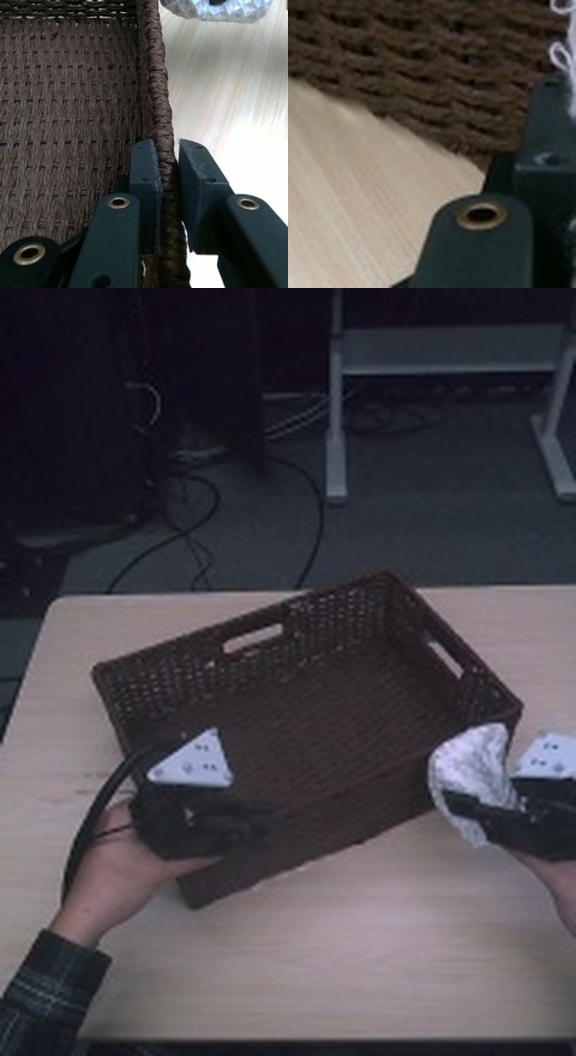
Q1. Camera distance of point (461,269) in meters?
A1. Approx. 0.07 m.

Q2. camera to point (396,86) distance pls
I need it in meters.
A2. Approx. 0.23 m.

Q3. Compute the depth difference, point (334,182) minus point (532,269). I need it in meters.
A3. Approx. 0.18 m.

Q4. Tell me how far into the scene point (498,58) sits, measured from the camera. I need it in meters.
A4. Approx. 0.18 m.

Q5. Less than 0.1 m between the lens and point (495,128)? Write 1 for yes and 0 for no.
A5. 0

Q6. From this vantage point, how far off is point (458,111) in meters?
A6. Approx. 0.21 m.

